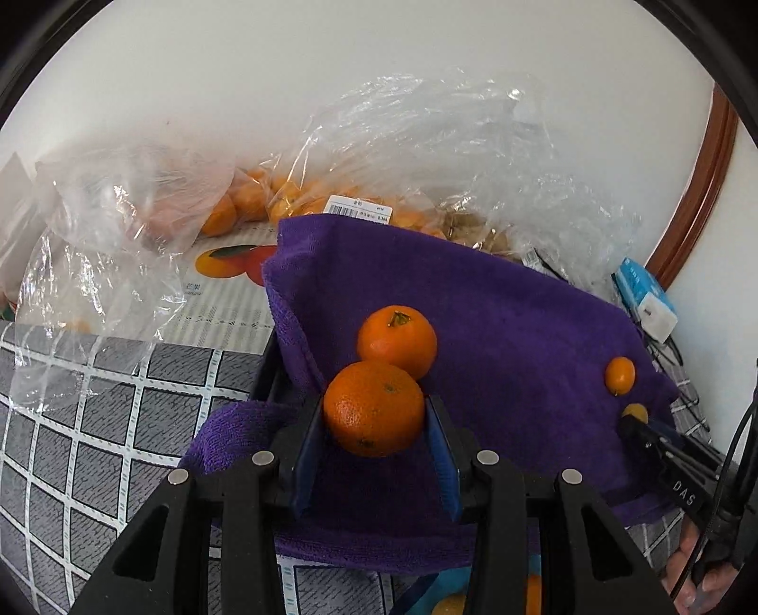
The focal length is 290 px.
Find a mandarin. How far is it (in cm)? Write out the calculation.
Location: (397, 341)
Edge pixels: (362, 325), (436, 352)
Span in the image = √((436 − 362)² + (352 − 325)²) = 79 px
True span ≈ 4.1 cm
Distance from the camera = focal length × true span ÷ span in the image = 290 × 4.1 ÷ 79 = 15.1 cm
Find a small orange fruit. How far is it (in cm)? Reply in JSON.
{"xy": [619, 375], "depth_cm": 18.1}
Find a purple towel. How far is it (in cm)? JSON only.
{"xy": [512, 341], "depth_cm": 20.4}
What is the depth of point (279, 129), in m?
0.250
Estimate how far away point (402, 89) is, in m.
0.191
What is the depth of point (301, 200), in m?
0.231
